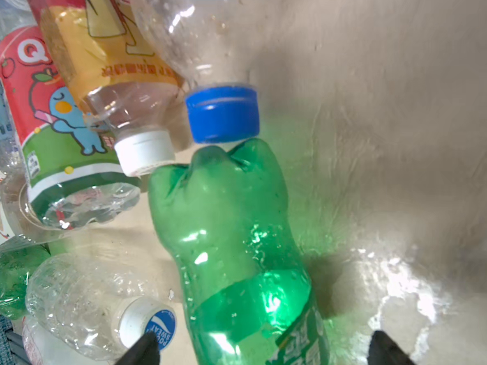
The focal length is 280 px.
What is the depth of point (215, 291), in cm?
11.3
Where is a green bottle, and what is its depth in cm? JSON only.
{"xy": [217, 200], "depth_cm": 11.3}
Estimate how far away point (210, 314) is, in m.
0.113
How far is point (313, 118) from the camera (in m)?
0.134
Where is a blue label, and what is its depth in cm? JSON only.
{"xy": [162, 323], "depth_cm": 18.7}
